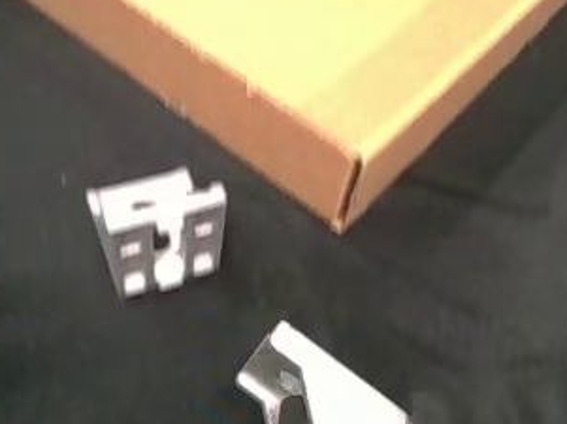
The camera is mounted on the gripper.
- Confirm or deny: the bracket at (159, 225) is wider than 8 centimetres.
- No
